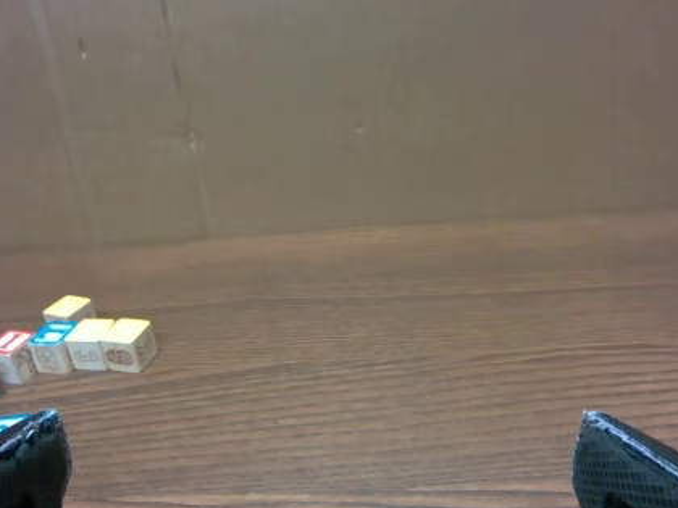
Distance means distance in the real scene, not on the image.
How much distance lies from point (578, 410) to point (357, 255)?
0.278m

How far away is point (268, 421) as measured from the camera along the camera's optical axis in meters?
0.356

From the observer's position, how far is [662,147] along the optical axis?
0.582 meters

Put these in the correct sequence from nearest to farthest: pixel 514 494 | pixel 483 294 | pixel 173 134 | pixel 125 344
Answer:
pixel 514 494
pixel 125 344
pixel 483 294
pixel 173 134

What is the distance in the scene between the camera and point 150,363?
0.423m

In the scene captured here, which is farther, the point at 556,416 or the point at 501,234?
the point at 501,234

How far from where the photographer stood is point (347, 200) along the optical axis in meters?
0.614

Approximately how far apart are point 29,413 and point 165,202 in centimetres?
30.2

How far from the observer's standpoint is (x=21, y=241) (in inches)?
25.39

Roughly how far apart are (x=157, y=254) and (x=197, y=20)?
0.263 metres

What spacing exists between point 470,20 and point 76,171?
46.9cm

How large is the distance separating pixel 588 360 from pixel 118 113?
1.708ft

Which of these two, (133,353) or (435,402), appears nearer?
(435,402)

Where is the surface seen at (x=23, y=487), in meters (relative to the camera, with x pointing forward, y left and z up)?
(0.079, 0.049, -0.037)

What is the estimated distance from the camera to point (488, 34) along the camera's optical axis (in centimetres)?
53.3

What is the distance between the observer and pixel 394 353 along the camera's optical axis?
413 mm

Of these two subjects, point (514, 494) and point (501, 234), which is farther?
point (501, 234)

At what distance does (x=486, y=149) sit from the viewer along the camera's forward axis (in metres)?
0.586

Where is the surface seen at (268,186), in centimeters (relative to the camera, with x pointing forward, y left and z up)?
(60.8, 8.2, 7.9)

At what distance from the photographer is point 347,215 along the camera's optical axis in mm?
622

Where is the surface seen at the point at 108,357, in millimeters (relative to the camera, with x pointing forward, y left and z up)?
(410, 184, -82)

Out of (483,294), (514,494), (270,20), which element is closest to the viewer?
(514,494)

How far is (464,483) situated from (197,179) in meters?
0.441
